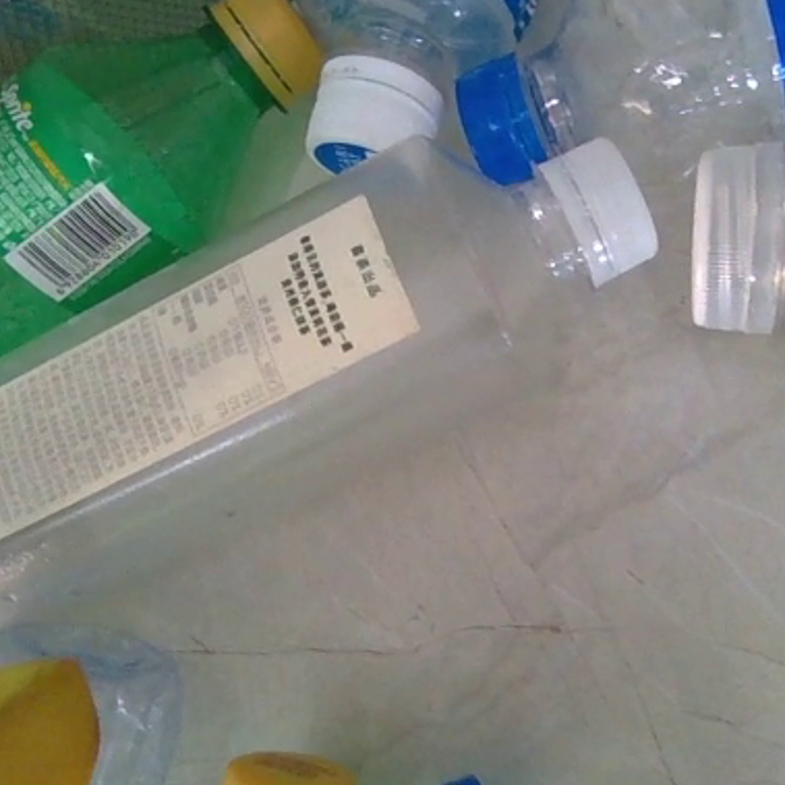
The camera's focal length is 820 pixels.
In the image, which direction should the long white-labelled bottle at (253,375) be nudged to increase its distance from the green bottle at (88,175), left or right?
Right
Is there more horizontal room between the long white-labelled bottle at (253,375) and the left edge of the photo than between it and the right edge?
No
